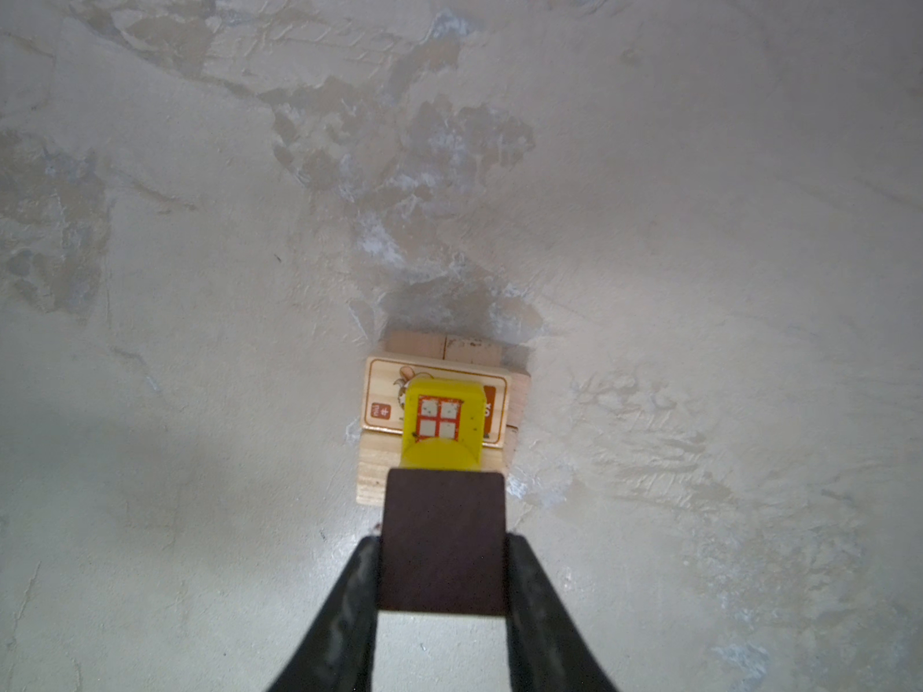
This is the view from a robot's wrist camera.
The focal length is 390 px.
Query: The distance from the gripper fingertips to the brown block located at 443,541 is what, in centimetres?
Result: 0.7 centimetres
